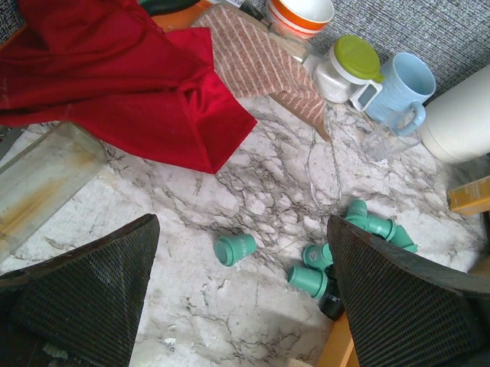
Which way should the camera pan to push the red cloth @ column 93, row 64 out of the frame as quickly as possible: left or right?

Right

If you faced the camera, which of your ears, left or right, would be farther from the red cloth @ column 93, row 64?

Left

